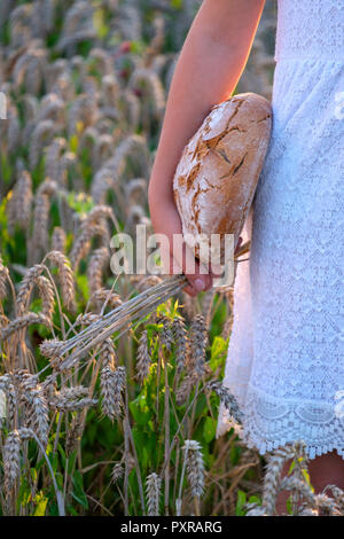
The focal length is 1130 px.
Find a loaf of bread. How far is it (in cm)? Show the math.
Location: (223, 170)
Edge pixels: (195, 252), (249, 93)
Size in pixels = √((249 - 195)² + (252 - 93)²) = 168 px
Real size ≈ 25.0 cm
Distance from the camera = focal length · real size / size in pixels = 1130 · 25.0 / 168 = 168.2 cm
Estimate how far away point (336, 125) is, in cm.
162.8
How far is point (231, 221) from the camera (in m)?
1.693
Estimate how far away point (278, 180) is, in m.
1.677
